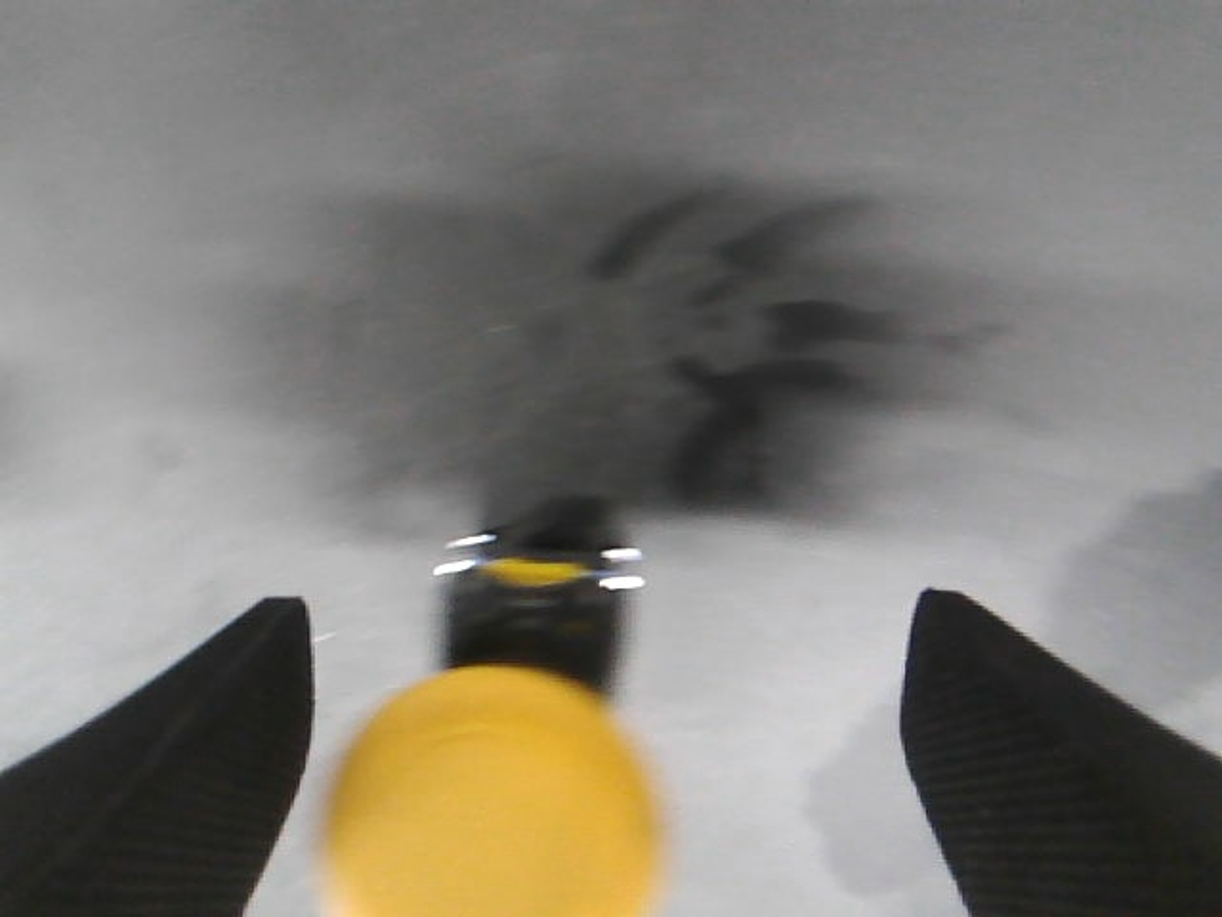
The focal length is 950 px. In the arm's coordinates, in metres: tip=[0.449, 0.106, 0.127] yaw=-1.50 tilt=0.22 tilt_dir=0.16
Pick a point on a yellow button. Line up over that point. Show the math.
Yellow button: at (493, 797)
Spot straight below the gripper: (602, 665)
Error right in the picture ~ -0.010 m
Error up in the picture ~ -0.003 m
Picture right, in the arm's axes = (cos(yaw), sin(yaw)) = (cos(-1.50), sin(-1.50)) = (0.071, -0.997)
Picture up, in the arm's axes = (-sin(yaw), cos(yaw)) = (0.997, 0.071)
Move = error right * picture right + error up * picture up = -0.010 * (0.071, -0.997) + (-0.003) * (0.997, 0.071) = (-0.004, 0.010) m
New position = tip + move = (0.449, 0.106) + (-0.004, 0.010) = (0.445, 0.116) m
Distance to move = sqrt((-0.004)**2 + 0.010**2) = 0.011 m
Lined up already (within 0.02 m)? 0.011 < 0.02, so yes
